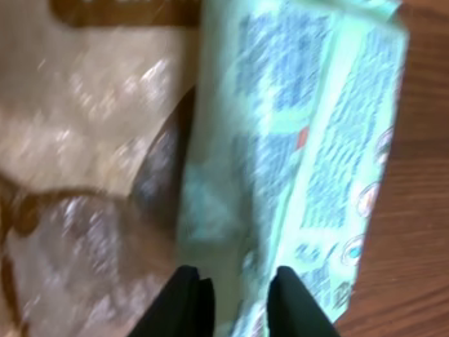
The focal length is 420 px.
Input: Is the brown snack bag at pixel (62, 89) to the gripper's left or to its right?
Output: left
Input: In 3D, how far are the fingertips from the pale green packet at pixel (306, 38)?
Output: about 2.4in
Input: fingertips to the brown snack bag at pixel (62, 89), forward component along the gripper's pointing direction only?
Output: about 1.9in
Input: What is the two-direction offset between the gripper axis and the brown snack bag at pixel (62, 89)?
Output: left: 1.9in; up: 1.2in
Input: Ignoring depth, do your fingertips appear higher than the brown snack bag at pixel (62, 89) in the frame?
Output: no
